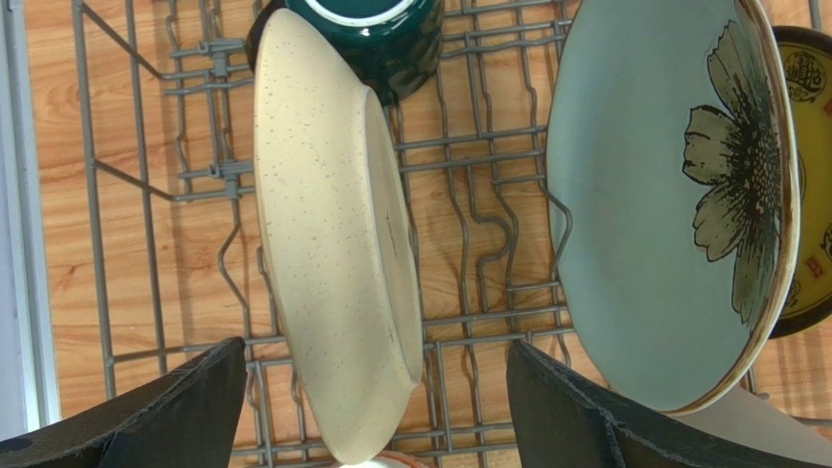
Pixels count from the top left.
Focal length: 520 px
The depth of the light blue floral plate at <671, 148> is 8.4 in.
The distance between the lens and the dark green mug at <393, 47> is 10.7 in.
